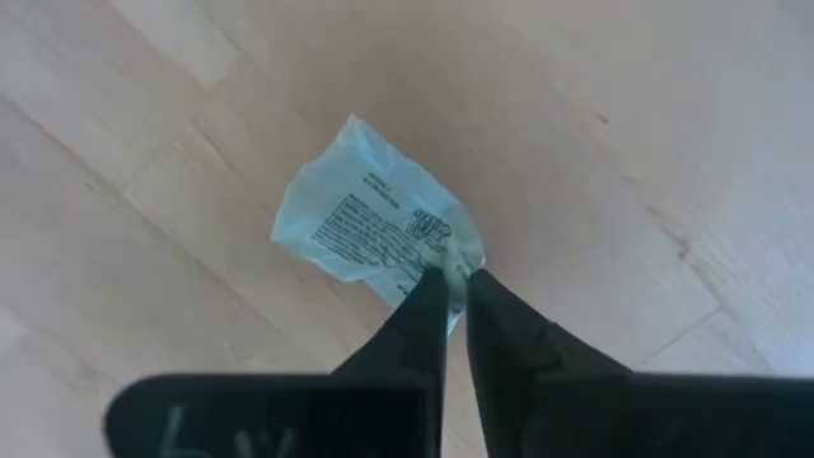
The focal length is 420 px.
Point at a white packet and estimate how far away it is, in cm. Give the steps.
Pixel: (372, 220)
Edge pixels: (357, 280), (422, 168)
Size in the image = sqrt((422 - 357)^2 + (280 - 168)^2) = 129 px
True size ≈ 3.1 cm
Distance = focal length * true size / size in the image = 420 * 3.1 / 129 = 10.1 cm
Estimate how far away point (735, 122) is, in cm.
8.9
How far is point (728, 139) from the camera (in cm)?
9.0
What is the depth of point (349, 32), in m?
0.080
